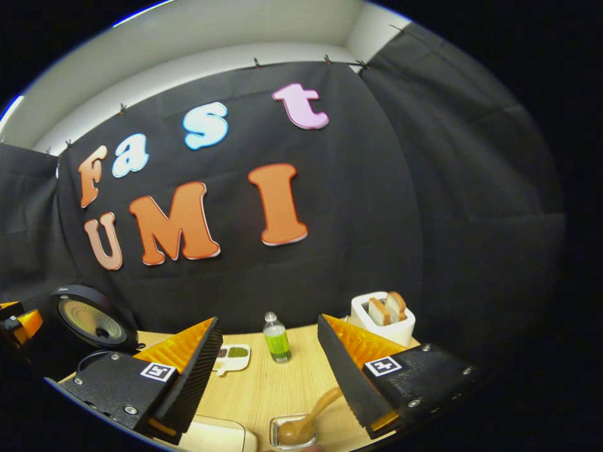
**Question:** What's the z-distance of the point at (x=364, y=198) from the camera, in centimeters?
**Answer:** The depth is 70.0 centimeters.

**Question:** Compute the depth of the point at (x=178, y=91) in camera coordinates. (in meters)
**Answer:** The camera is 0.588 meters from the point at (x=178, y=91).

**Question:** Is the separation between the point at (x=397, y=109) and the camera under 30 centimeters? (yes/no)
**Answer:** no

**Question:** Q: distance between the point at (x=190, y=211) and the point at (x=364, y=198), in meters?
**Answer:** The distance is about 0.630 meters.

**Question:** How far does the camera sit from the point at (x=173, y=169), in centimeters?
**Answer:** It's roughly 61.6 centimeters from the lens.

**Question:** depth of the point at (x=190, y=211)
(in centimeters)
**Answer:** Roughly 63.5 centimeters.

